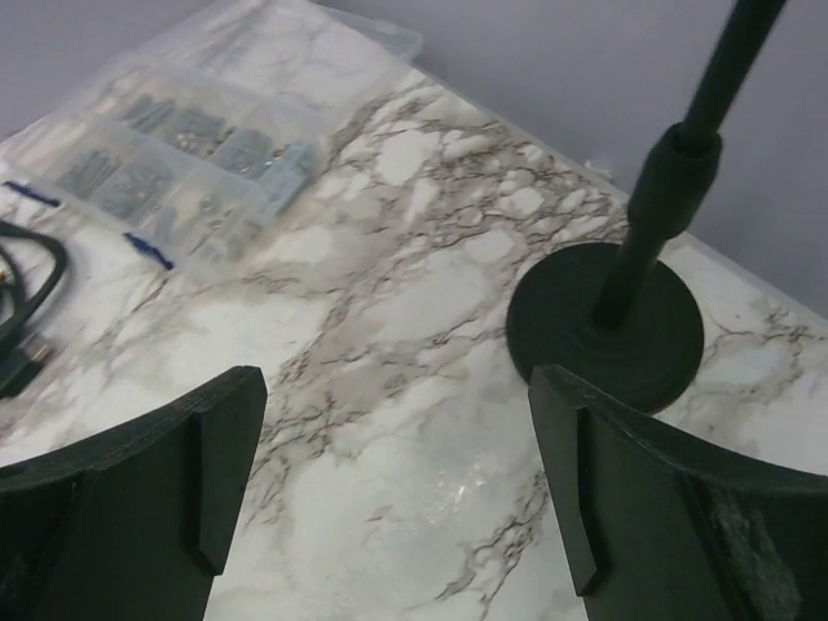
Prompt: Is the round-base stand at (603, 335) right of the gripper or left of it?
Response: It's right for the round-base stand at (603, 335).

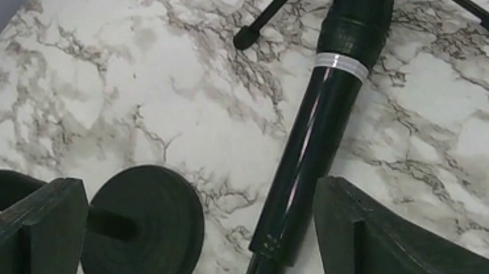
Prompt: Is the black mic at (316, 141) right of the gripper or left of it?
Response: It's right for the black mic at (316, 141).

